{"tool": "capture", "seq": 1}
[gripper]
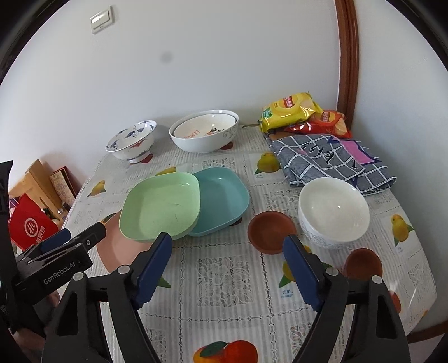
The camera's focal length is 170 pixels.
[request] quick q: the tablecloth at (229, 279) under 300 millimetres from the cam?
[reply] yes
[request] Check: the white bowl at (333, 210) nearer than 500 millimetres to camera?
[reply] yes
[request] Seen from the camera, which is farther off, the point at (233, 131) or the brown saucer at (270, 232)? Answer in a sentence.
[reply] The point at (233, 131) is further.
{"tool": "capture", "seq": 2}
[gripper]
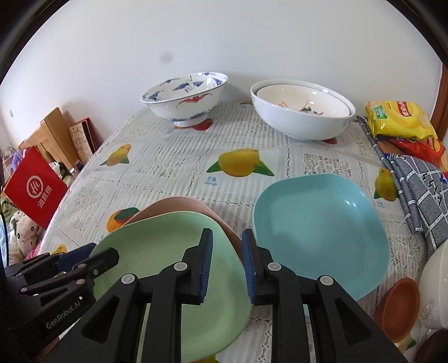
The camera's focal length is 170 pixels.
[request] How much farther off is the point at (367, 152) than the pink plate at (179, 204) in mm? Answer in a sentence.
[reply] The point at (367, 152) is farther by 68 millimetres.
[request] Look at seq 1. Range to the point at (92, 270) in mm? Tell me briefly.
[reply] About 236 millimetres.
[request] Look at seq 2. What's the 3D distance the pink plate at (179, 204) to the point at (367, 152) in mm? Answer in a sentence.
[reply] I get 331 millimetres.
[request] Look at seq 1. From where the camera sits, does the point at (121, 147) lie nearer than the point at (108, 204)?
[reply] no
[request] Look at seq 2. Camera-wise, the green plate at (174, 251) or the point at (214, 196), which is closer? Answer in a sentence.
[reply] The green plate at (174, 251) is closer to the camera.
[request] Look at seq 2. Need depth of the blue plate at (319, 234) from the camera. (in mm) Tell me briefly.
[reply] 159 millimetres, roughly.
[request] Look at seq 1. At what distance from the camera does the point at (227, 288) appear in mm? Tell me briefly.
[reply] Somewhere near 212 millimetres.
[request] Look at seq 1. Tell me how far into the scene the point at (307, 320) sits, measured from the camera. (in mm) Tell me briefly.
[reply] Somewhere near 161 millimetres.
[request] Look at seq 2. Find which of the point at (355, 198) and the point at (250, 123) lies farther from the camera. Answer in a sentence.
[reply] The point at (250, 123) sits farther back.
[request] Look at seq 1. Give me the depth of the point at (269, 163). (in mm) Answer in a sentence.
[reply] The depth is 385 millimetres.
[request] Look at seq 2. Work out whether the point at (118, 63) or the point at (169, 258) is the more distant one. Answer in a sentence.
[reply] That would be the point at (118, 63).
